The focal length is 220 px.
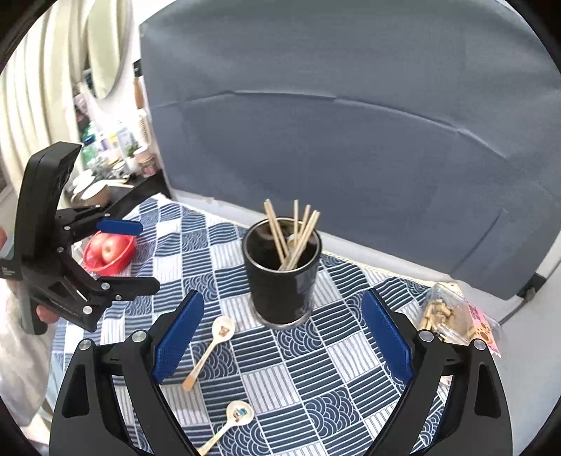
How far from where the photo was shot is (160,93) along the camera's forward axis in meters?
0.45

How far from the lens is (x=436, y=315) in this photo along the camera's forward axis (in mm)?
299

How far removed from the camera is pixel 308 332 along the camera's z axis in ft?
1.12

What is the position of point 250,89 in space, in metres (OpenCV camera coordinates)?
(-0.057, -0.279, 0.352)

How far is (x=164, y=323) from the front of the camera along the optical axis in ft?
0.25

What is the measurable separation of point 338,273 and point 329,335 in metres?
0.14

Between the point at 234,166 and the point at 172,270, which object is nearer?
the point at 172,270

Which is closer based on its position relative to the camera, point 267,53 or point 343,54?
point 343,54

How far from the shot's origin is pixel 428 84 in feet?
0.67

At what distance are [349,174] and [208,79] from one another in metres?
0.37

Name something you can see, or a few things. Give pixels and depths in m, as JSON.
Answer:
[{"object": "red bowl", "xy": [116, 261], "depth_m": 0.383}, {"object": "black cup", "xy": [282, 274], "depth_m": 0.244}, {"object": "checked tablecloth", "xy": [351, 354], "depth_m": 0.305}, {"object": "snack bag", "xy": [452, 319], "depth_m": 0.284}]

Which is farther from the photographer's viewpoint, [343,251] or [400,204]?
[343,251]

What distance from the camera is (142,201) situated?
63.7 cm

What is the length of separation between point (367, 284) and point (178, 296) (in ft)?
1.26

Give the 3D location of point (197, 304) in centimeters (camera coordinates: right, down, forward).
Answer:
(-4.2, 3.6, 10.1)

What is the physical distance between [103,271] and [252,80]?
525 mm

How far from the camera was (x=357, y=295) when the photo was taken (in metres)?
0.39

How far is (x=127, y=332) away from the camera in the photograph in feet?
1.04
